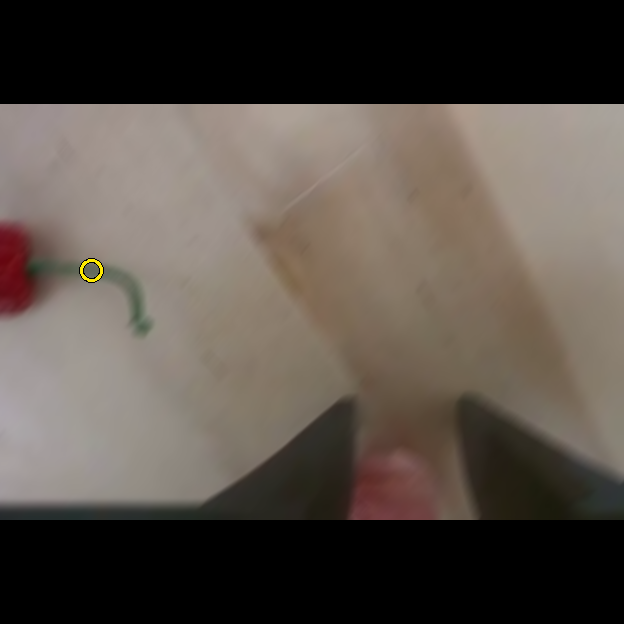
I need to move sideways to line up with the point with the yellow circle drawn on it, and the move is 7.9 centimeters to the left.
